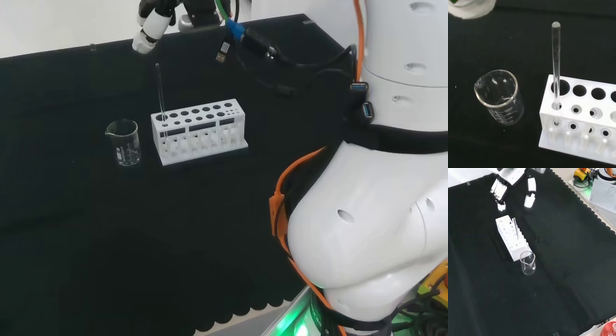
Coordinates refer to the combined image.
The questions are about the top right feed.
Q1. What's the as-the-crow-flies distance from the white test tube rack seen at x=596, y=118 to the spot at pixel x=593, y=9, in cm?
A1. 33

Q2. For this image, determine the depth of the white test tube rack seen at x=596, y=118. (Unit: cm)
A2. 31

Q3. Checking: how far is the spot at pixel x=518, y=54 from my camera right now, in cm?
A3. 49

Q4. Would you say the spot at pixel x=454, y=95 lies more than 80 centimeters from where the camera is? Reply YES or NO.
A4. NO.

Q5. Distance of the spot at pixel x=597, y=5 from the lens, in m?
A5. 0.54

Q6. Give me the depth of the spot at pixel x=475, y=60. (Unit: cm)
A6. 50

